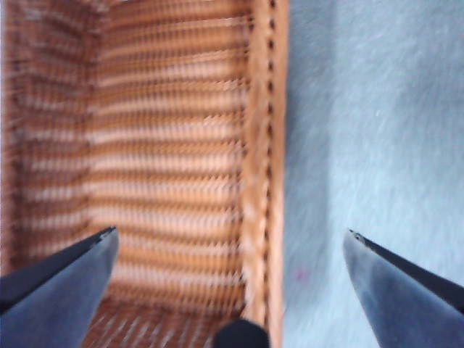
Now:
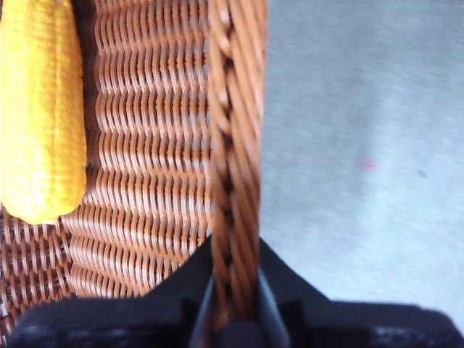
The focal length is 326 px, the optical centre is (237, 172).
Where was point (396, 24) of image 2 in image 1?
[307, 126]
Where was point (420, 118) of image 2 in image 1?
[345, 218]
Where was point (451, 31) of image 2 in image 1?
[364, 130]
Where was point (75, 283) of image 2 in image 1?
out of view
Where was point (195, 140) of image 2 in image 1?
hidden
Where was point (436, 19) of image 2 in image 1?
[347, 119]
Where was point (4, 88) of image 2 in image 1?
out of view
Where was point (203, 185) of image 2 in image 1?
hidden
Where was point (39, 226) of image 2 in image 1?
out of view
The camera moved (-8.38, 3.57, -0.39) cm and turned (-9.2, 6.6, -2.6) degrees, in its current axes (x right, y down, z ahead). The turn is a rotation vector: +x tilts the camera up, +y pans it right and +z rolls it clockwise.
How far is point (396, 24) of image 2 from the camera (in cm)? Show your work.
Same point in image 1: (307, 126)
Lens distortion: small
Corrected for the turn = (307, 126) rotated by (9.2, -6.6, 2.6) degrees = (273, 75)
Disparity in x = 273 - 396 = -123 px
Pixels from centre = 273 - 237 = 36 px
Depth = (focal length × move right - pixels from centre × move ahead) / disparity = (326 × (-8.38) - 36 × (-0.39)) / (-123) = (-2731.88 - (-14.04)) / (-123) = -2717.84 / (-123) = 22.1 cm
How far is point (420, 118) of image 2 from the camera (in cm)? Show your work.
Same point in image 1: (345, 218)
Lens distortion: small
Corrected for the turn = (345, 218) rotated by (9.2, -6.6, 2.6) degrees = (303, 169)
Disparity in x = 303 - 420 = -117 px
Pixels from centre = 303 - 237 = 66 px
Depth = (focal length × move right - pixels from centre × move ahead) / disparity = (326 × (-8.38) - 66 × (-0.39)) / (-117) = (-2731.88 - (-25.74)) / (-117) = -2706.14 / (-117) = 23.1 cm
